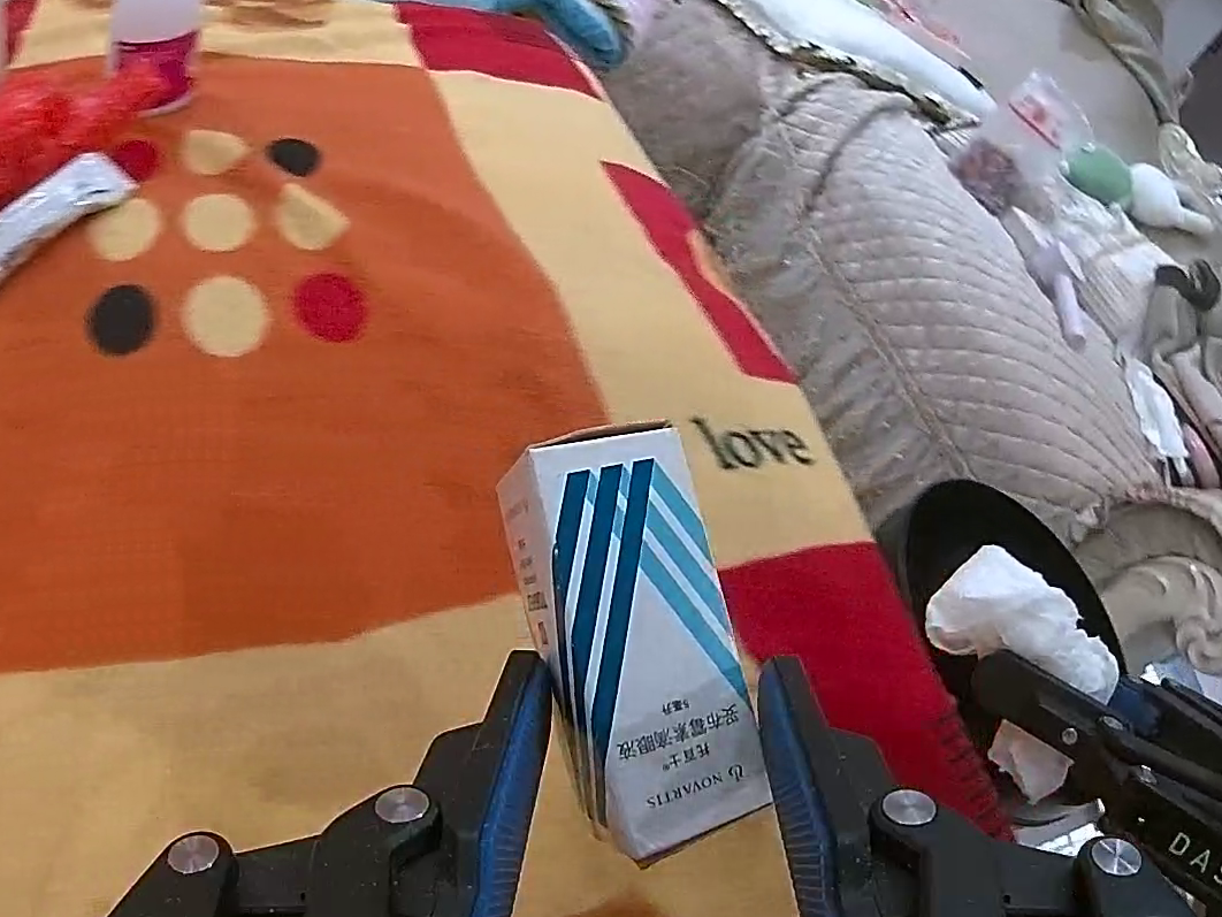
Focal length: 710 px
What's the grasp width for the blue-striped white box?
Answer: About 3.0 centimeters
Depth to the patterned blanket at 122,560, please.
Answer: About 15.3 centimeters
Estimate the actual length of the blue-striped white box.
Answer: About 6.8 centimeters
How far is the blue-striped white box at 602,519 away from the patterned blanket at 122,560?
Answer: About 14.3 centimeters
